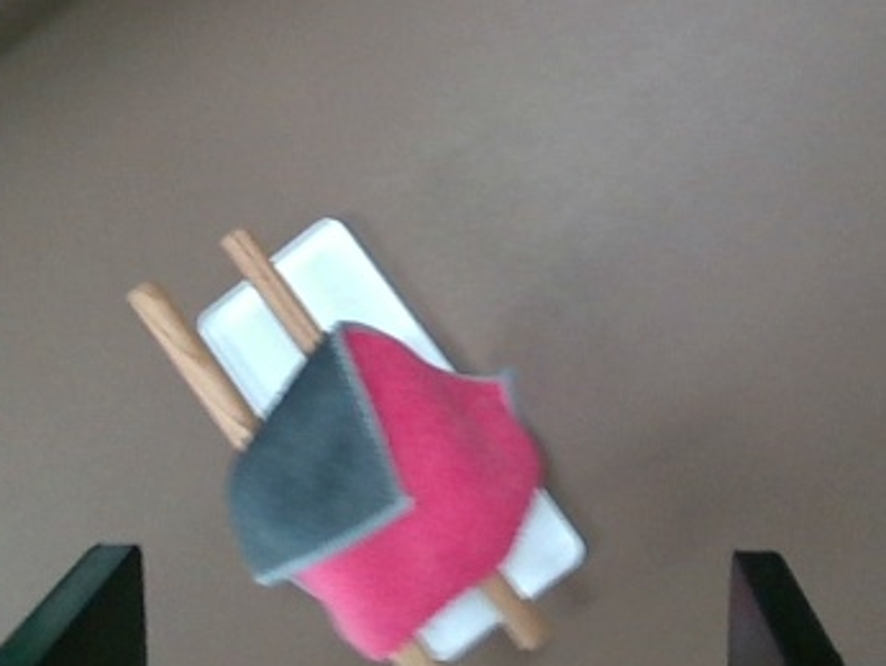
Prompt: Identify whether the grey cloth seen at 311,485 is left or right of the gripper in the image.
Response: Left

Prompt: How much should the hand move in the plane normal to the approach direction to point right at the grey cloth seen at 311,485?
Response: Left by 7.3 cm, down by 8.6 cm

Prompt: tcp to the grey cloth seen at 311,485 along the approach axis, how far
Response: Around 25.2 cm

